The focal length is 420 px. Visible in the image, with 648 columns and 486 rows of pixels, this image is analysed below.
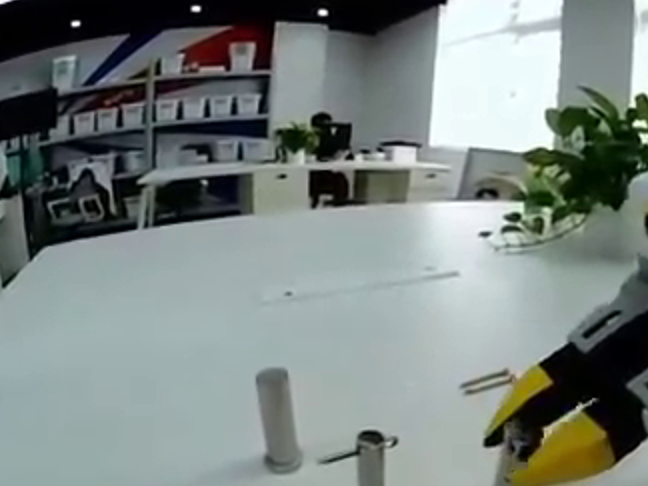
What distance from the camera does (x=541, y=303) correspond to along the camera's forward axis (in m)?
0.494

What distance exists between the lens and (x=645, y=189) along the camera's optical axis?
15.4 centimetres

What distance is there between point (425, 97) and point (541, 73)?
5.854 ft

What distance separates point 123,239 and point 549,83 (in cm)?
329.9

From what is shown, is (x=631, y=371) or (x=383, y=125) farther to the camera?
(x=383, y=125)

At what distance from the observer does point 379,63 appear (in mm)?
5686

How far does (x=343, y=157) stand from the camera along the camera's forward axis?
394.7cm

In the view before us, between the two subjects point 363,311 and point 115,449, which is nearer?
point 115,449

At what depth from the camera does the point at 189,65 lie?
5082 millimetres

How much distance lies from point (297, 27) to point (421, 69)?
1925mm

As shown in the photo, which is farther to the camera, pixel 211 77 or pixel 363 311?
pixel 211 77

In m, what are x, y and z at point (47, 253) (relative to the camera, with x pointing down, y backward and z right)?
(-0.010, -0.857, -0.668)

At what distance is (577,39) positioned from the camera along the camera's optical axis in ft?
8.103

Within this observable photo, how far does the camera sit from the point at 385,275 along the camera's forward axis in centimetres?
61.1

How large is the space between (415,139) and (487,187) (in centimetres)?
292.9

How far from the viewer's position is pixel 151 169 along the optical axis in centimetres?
489.5

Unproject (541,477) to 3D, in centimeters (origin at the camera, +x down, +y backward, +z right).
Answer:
(10.2, -14.7, 9.3)
